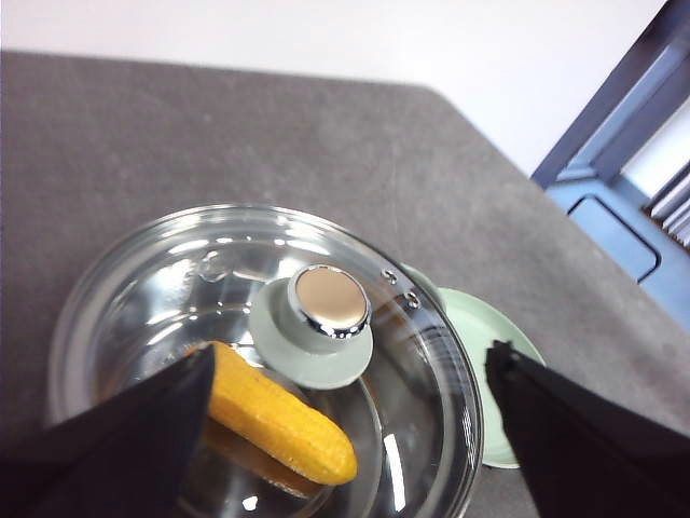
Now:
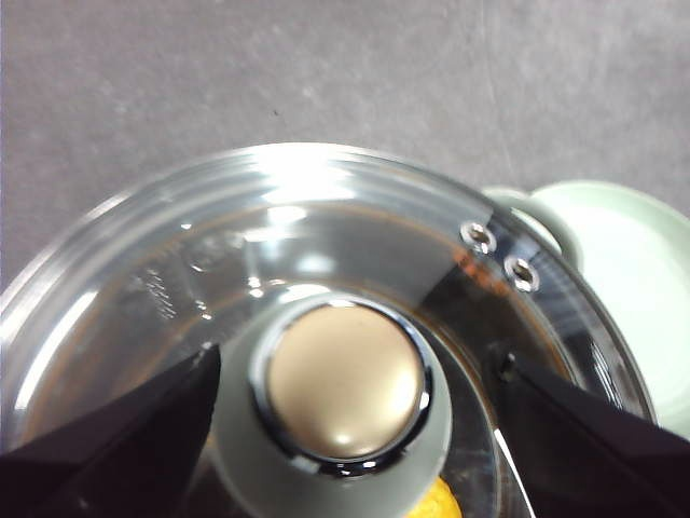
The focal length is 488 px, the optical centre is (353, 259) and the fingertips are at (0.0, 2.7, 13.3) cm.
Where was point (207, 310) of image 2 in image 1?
[197, 312]
